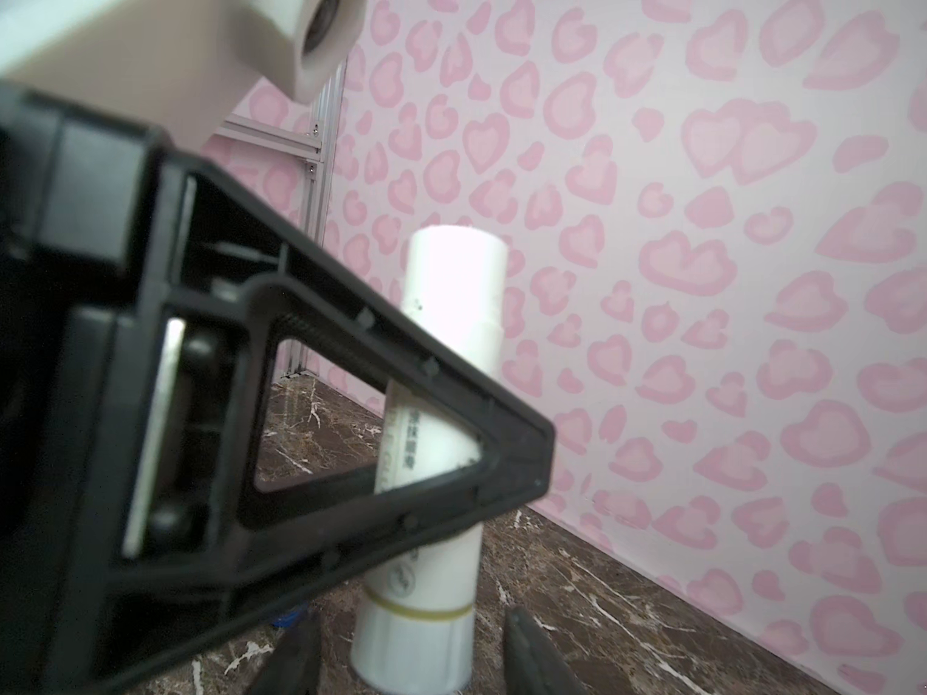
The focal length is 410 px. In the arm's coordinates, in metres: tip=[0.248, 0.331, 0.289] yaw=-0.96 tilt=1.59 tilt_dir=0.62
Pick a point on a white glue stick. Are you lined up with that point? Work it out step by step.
White glue stick: at (411, 654)
Where the gripper would land if lowered vertically: (405, 599)
Gap right in the image: about 0.000 m
Gap up in the image: about -0.014 m
Image right, in the arm's axes = (cos(yaw), sin(yaw)) = (cos(-0.96), sin(-0.96)) = (0.574, -0.819)
Image up, in the arm's axes = (-sin(yaw), cos(yaw)) = (0.819, 0.574)
Move = gap right * image right + gap up * image up = 0.000 * (0.574, -0.819) + (-0.014) * (0.819, 0.574) = (-0.011, -0.008) m
Goal = tip + move = (0.248, 0.331) + (-0.011, -0.008) = (0.237, 0.323) m
Distance to move = sqrt((-0.011)^2 + (-0.008)^2) = 0.014 m
Lined up (within 0.02 m)? 0.014 < 0.02, so yes
